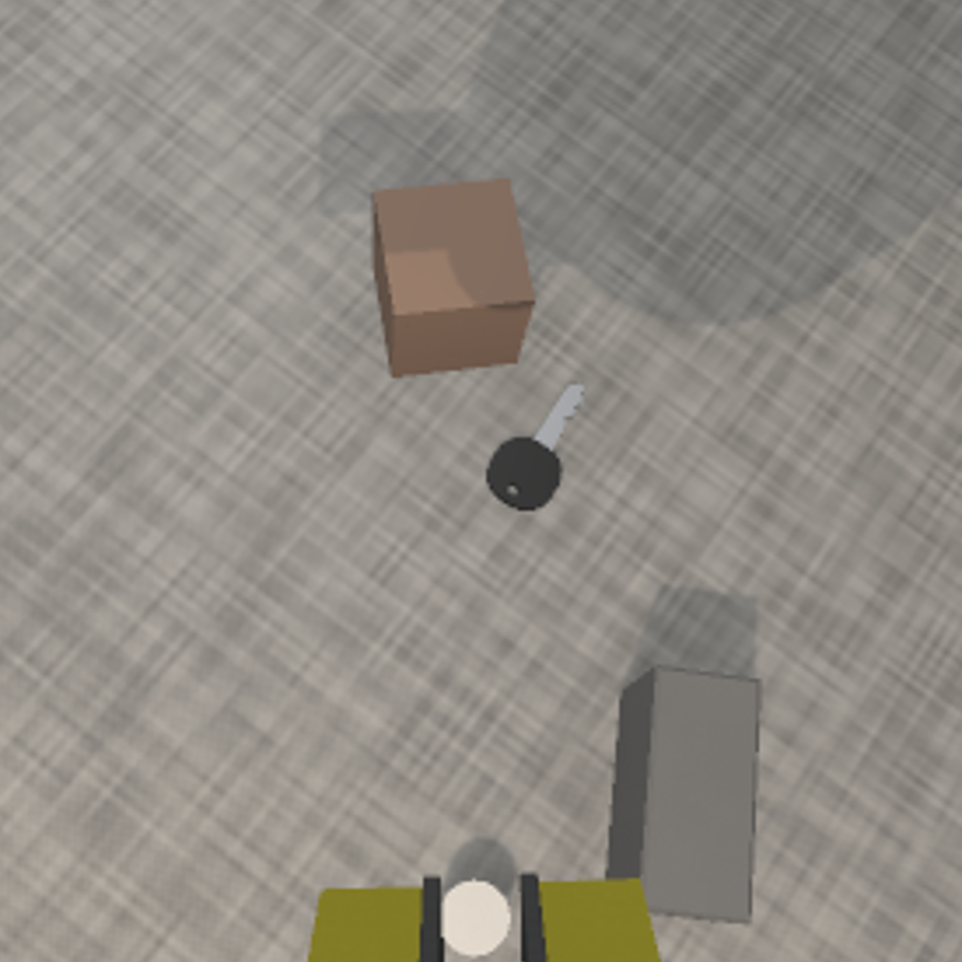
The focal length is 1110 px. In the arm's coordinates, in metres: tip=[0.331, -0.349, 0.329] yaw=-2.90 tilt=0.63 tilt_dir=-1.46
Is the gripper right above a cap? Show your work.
Cap: at (474, 918)
Going straight down, the gripper lands at: (404, 894)
Gap right in the picture ≈ 0.020 m
Gap up in the picture ≈ -0.008 m
Picture right, in the arm's axes = (cos(yaw), sin(yaw)) = (cos(-2.90), sin(-2.90)) = (-0.971, -0.239)
Picture up, in the arm's axes = (-sin(yaw), cos(yaw)) = (0.239, -0.971)
Move = gap right × picture right + gap up × picture up = 0.020 × (-0.971, -0.239) + (-0.008) × (0.239, -0.971) = (-0.021, 0.003) m
Goal = tip + move = (0.331, -0.349) + (-0.021, 0.003) = (0.310, -0.346) m
Distance to move = √((-0.021)² + 0.003²) = 0.021 m
Lined up (within 0.02 m)? 0.021 ≥ 0.02, so no
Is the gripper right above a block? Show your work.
Block: at (687, 792)
Going straight down, the gripper lands at: (404, 894)
Gap right in the picture ≈ 0.078 m
Gap up in the picture ≈ 0.025 m
Picture right, in the arm's axes = (cos(yaw), sin(yaw)) = (cos(-2.90), sin(-2.90)) = (-0.971, -0.239)
Picture up, in the arm's axes = (-sin(yaw), cos(yaw)) = (0.239, -0.971)
Move = gap right × picture right + gap up × picture up = 0.078 × (-0.971, -0.239) + 0.025 × (0.239, -0.971) = (-0.070, -0.043) m
Goal = tip + move = (0.331, -0.349) + (-0.070, -0.043) = (0.261, -0.392) m
Distance to move = √((-0.070)² + (-0.043)²) = 0.082 m
Lined up (within 0.02 m)? 0.082 ≥ 0.02, so no
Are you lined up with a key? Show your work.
Key: at (533, 460)
Going straight down, the gripper lands at: (404, 894)
Gap right in the picture ≈ 0.046 m
Gap up in the picture ≈ 0.142 m
Picture right, in the arm's axes = (cos(yaw), sin(yaw)) = (cos(-2.90), sin(-2.90)) = (-0.971, -0.239)
Picture up, in the arm's axes = (-sin(yaw), cos(yaw)) = (0.239, -0.971)
Move = gap right × picture right + gap up × picture up = 0.046 × (-0.971, -0.239) + 0.142 × (0.239, -0.971) = (-0.011, -0.149) m
Goal = tip + move = (0.331, -0.349) + (-0.011, -0.149) = (0.320, -0.498) m
Distance to move = √((-0.011)² + (-0.149)²) = 0.149 m
Lined up (within 0.02 m)? 0.149 ≥ 0.02, so no
